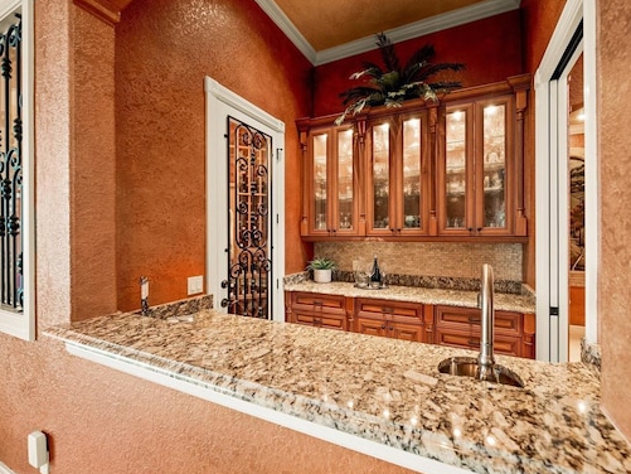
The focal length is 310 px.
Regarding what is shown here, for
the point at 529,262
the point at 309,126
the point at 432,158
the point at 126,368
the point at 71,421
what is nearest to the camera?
the point at 126,368

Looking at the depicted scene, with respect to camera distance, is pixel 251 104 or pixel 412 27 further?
pixel 412 27

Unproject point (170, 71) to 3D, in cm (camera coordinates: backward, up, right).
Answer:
(-195, 102, -88)

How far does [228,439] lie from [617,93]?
118cm

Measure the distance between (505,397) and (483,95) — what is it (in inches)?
107

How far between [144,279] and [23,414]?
0.81m

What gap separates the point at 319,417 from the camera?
2.00ft

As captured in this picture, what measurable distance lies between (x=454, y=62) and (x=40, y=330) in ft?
12.2

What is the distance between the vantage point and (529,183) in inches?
88.7

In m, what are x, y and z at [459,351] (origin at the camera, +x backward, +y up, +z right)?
(-1.05, -0.40, 0.51)

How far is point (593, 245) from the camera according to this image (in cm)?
109

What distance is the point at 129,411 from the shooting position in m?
1.12

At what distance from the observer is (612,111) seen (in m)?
0.51

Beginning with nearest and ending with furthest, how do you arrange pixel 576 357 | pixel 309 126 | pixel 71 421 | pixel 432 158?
pixel 71 421, pixel 576 357, pixel 432 158, pixel 309 126

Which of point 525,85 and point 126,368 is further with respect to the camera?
point 525,85

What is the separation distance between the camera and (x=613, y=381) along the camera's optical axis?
0.51 meters

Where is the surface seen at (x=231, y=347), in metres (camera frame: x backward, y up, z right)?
(-0.96, -0.34, -0.25)

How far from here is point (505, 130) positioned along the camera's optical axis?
248 centimetres

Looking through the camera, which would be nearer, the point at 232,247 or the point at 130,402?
the point at 130,402

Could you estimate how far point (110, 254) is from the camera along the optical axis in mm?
1448

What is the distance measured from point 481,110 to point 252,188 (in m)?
2.10

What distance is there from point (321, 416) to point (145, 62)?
2056 mm

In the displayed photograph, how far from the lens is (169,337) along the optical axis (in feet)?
3.50
